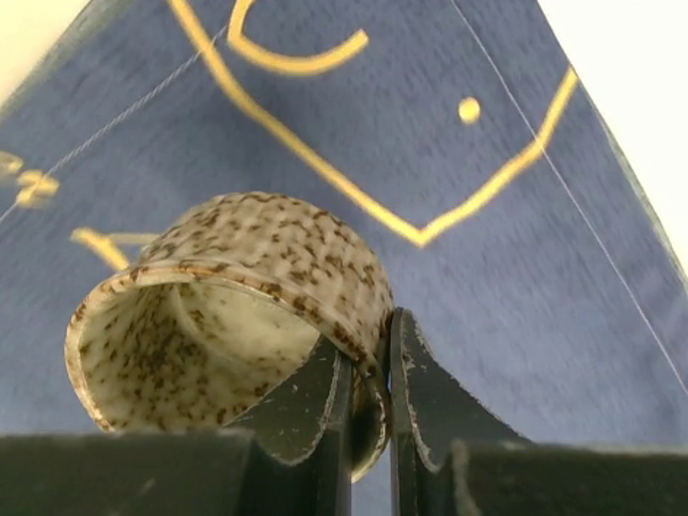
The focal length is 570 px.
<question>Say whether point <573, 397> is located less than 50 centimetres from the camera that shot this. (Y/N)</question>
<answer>Y.</answer>
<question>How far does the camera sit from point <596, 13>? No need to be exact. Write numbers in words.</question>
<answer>Fifteen centimetres.</answer>
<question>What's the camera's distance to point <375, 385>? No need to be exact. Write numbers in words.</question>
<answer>Ten centimetres.</answer>
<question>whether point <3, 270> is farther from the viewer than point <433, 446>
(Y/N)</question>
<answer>Y.</answer>
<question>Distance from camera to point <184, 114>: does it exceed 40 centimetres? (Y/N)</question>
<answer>N.</answer>
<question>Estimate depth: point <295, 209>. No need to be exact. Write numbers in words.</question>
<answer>Thirteen centimetres.</answer>
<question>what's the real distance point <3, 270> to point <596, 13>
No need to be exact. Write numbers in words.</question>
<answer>Twenty-one centimetres.</answer>
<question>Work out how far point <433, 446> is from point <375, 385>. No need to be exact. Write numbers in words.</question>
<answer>Three centimetres.</answer>
